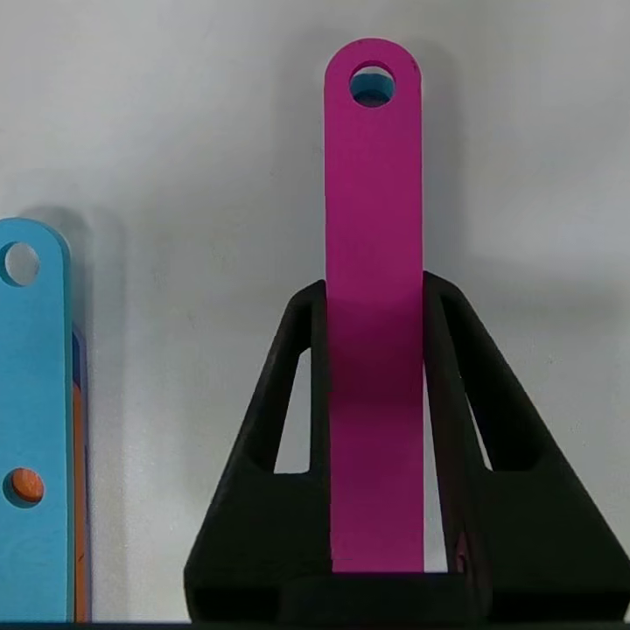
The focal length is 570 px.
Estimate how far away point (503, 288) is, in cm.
13.0
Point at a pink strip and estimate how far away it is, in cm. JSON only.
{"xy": [374, 220], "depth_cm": 11.4}
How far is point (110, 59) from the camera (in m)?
0.129
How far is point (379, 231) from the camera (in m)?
0.114
